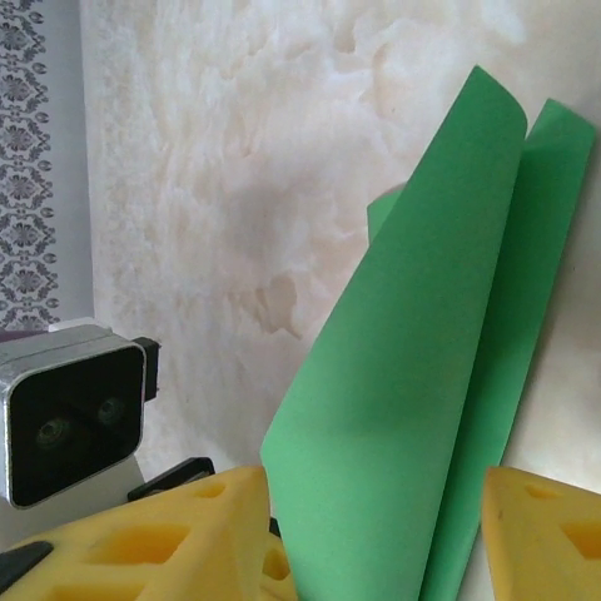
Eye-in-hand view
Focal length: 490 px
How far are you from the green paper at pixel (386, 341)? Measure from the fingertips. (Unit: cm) about 2.9 cm
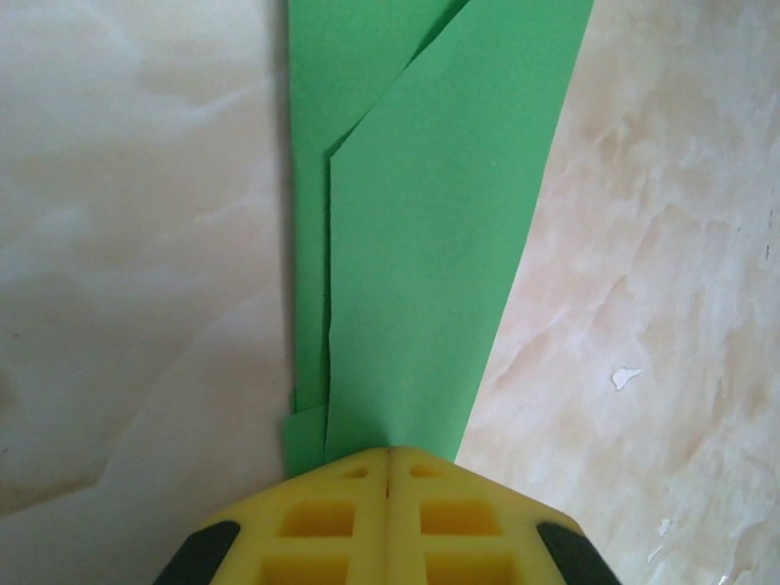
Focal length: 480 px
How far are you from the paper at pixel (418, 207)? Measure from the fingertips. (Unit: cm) about 5.1 cm
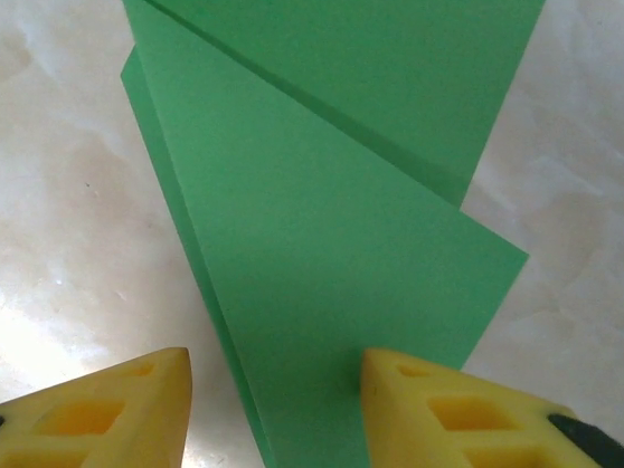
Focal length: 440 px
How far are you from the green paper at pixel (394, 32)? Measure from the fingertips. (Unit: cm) about 8.7 cm
